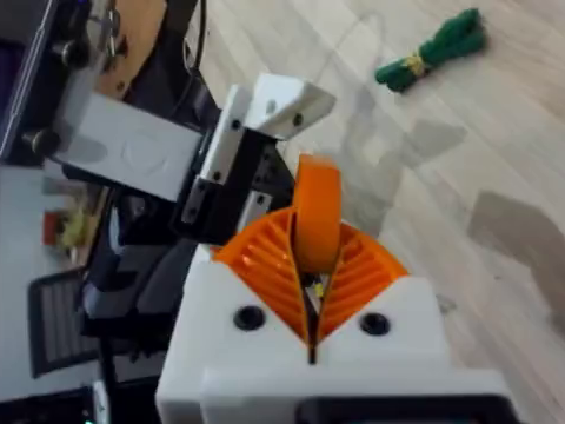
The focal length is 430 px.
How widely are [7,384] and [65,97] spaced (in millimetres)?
2265

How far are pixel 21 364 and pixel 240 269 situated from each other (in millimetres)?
2424

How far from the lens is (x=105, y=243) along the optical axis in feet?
1.568

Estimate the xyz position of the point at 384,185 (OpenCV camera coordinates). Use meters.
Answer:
(0.102, -0.027, 0.426)

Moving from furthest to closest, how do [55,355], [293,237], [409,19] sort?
[55,355]
[409,19]
[293,237]

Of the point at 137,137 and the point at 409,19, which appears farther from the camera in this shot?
the point at 409,19

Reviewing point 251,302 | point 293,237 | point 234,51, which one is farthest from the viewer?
point 234,51

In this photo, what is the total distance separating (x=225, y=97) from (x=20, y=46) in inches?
53.32

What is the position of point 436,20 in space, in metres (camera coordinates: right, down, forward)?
(0.141, -0.176, 0.388)

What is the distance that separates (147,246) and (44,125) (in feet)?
0.627

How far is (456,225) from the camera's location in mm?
358

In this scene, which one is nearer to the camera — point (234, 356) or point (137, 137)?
point (234, 356)

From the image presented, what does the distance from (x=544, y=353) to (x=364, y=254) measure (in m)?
0.211

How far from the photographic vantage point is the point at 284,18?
59.9 cm

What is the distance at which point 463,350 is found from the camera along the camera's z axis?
34.5cm

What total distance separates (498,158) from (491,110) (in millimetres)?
41

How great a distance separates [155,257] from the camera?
1.592 ft

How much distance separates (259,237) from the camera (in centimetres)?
17.6

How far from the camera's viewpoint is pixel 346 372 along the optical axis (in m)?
0.113

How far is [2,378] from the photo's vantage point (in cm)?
207.2

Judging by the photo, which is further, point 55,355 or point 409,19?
point 55,355

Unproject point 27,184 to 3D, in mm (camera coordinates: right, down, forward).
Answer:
(-1601, -175, 2770)

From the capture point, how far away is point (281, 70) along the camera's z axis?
593 millimetres
